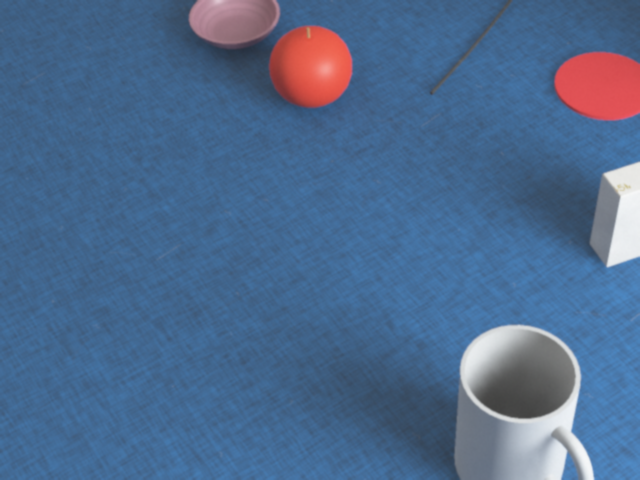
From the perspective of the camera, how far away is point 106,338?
97.0 centimetres

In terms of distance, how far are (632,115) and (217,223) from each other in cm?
39.6

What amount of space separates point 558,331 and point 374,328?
146 millimetres

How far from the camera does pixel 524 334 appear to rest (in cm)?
82.3

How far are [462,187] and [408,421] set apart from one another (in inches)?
9.77

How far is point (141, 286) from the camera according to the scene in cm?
100.4

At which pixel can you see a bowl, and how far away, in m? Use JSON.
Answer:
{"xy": [234, 21], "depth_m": 1.225}

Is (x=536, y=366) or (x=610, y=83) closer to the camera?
(x=536, y=366)

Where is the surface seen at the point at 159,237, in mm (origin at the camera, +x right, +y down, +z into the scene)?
(-139, -2, 1039)

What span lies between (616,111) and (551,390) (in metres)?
0.360

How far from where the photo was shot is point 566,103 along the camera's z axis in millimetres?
1121

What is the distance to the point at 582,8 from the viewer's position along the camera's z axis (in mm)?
1217

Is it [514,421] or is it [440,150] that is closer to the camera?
[514,421]

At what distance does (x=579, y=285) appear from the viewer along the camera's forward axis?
98.2cm

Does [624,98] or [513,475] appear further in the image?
[624,98]

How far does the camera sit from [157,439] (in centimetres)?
90.4

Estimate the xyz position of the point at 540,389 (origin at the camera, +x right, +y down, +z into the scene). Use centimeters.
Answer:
(15.8, 10.7, 86.0)

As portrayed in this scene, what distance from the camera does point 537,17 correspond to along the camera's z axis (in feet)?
3.975
